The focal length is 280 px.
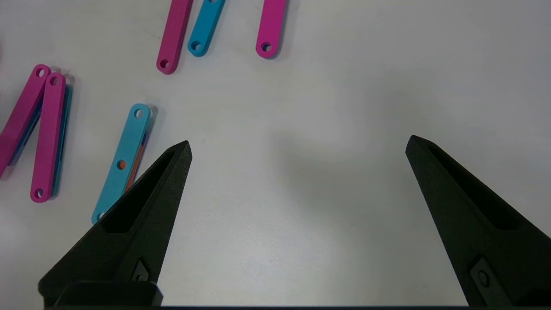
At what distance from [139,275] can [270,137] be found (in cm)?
18.5

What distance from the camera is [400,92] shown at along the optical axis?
24.0 centimetres

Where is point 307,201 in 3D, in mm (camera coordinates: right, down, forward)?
(25, 36, 238)

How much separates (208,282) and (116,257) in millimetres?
191

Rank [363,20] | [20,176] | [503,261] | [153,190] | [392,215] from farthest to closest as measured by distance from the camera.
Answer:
1. [20,176]
2. [363,20]
3. [392,215]
4. [153,190]
5. [503,261]

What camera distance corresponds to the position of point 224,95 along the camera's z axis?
10.36 inches

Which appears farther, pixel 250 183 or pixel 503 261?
pixel 250 183

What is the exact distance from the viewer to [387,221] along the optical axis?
227 mm

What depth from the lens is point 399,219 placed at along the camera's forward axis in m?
0.226

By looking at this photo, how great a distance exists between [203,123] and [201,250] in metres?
0.115

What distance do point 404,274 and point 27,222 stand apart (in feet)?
1.159

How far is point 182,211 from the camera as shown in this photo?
253 mm

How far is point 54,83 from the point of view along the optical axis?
282mm

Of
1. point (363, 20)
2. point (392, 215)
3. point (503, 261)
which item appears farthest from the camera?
point (363, 20)

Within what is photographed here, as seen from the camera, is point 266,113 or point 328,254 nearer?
point 328,254

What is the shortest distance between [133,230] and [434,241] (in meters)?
0.223

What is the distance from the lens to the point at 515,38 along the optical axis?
23.3 centimetres

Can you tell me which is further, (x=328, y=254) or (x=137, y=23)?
(x=137, y=23)

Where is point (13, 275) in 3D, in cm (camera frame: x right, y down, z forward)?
(-25.5, 11.3, 26.9)

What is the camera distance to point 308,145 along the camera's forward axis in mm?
245

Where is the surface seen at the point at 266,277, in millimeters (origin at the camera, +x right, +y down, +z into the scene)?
(-9, 99, 234)

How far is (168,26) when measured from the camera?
10.70 inches

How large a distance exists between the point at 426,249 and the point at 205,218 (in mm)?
185
